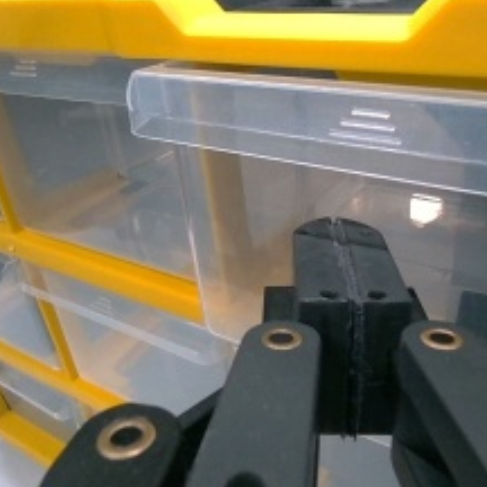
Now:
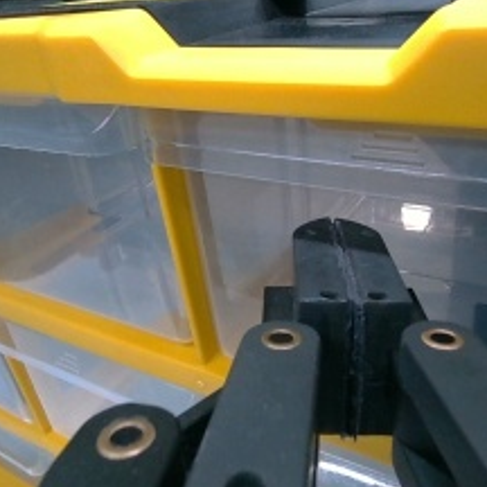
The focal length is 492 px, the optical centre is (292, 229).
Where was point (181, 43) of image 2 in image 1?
[226, 9]
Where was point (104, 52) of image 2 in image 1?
[163, 13]
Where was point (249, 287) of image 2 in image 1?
[273, 233]
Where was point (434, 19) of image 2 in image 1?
out of view
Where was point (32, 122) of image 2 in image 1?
[89, 78]
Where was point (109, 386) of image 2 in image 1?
[140, 327]
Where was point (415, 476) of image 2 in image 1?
on the gripper
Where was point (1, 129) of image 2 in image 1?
[59, 84]
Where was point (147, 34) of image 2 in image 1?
out of view
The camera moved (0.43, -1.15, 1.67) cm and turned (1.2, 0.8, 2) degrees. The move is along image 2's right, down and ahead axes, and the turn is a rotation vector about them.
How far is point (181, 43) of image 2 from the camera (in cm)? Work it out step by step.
Match in image 1: (226, 9)
Lens distortion: small
Without the rotation = (226, 9) rotated by (-1.2, -0.8, -2) degrees = (212, 23)
Shift in x = 212 − 181 = 31 px
Pixels from centre = 212 − 292 = -80 px
Depth = (focal length × move right − pixels from centre × move ahead) / shift = (492 × 0.43 − (-80) × 1.67) / 31 = (211.56 − (-133.6)) / 31 = 345.16 / 31 = 11.1 cm
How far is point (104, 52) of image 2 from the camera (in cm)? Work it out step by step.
Match in image 1: (163, 13)
Lens distortion: small
Without the rotation = (163, 13) rotated by (-1.2, -0.8, -2) degrees = (150, 29)
Shift in x = 150 − 104 = 46 px
Pixels from centre = 150 − 292 = -142 px
Depth = (focal length × move right − pixels from centre × move ahead) / shift = (492 × 0.43 − (-142) × 1.67) / 46 = (211.56 − (-237.14)) / 46 = 448.7 / 46 = 9.8 cm
